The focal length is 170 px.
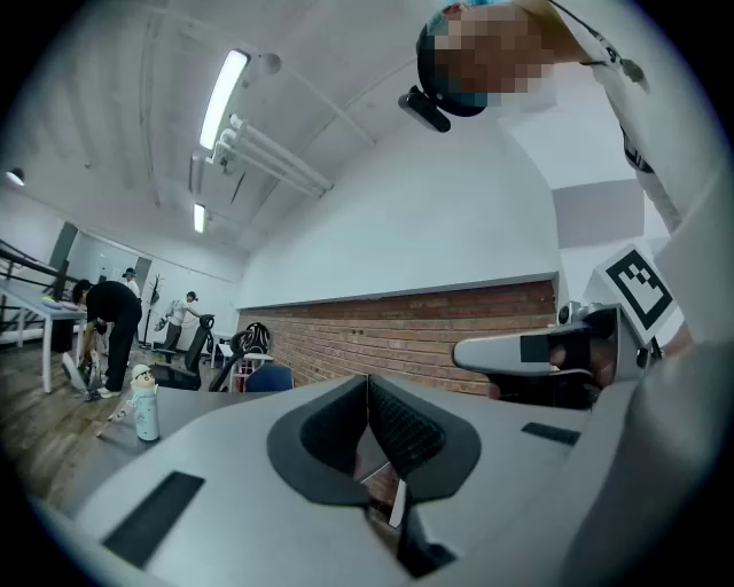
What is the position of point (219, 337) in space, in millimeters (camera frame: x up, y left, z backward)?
(-1164, 3604, -3484)

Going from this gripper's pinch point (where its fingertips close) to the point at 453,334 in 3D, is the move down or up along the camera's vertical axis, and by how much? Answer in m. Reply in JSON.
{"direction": "down", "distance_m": 0.168}

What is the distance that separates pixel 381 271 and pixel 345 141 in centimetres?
177.9

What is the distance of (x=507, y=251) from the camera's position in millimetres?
619

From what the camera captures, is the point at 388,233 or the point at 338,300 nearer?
the point at 388,233

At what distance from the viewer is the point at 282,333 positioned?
2025 mm

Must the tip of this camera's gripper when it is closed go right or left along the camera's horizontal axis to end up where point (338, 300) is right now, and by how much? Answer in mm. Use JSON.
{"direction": "left", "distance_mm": 213}

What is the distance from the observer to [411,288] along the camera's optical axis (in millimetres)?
891

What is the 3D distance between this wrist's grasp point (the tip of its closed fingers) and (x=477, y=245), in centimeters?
83.8

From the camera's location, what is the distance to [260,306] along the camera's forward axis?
8.253 ft

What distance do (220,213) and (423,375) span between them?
431.8 cm

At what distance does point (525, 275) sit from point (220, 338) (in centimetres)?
540.4

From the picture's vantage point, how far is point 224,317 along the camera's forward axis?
3999mm

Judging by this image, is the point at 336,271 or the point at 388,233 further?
the point at 336,271

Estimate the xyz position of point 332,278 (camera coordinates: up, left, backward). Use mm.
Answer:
(103, 267, -1376)

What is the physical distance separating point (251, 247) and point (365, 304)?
4556 mm

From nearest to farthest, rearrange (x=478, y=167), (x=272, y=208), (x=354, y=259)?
(x=478, y=167) → (x=354, y=259) → (x=272, y=208)

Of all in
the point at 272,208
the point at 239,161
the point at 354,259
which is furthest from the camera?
the point at 272,208

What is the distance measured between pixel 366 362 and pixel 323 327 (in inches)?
22.45

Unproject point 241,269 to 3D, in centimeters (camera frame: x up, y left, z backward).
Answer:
(61.1, 362.8, -444.9)

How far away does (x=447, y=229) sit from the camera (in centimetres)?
83.6

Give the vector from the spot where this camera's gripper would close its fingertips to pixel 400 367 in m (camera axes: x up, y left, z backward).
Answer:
(-0.390, -0.198, -0.833)

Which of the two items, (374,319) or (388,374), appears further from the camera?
(374,319)

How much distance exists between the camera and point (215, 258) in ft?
12.775

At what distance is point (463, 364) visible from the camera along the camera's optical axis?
0.432ft

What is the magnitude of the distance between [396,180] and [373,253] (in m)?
0.648

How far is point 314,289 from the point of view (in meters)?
1.498
